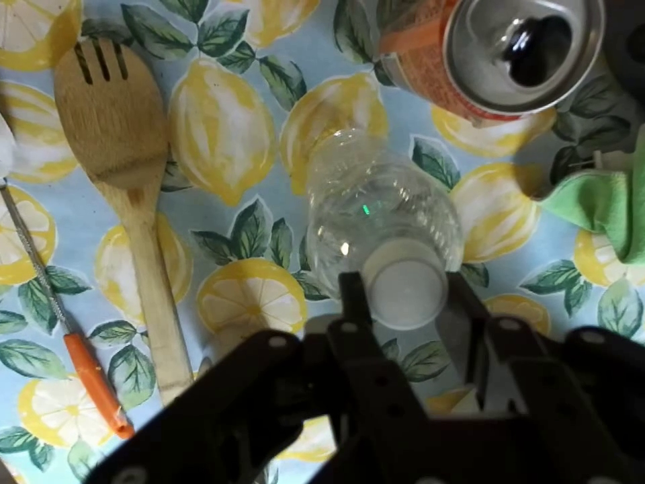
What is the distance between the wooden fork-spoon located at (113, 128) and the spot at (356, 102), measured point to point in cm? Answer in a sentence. The vector from the wooden fork-spoon located at (113, 128) to the spot at (356, 102) has a length of 15.7 cm.
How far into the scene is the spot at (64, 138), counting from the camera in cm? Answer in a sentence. The camera sees the spot at (64, 138) at a depth of 32.0 cm.
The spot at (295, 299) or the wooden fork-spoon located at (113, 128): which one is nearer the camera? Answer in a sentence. When the spot at (295, 299) and the wooden fork-spoon located at (113, 128) are compared by distance to the camera, the closer is the wooden fork-spoon located at (113, 128).
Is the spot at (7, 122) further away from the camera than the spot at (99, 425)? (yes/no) no
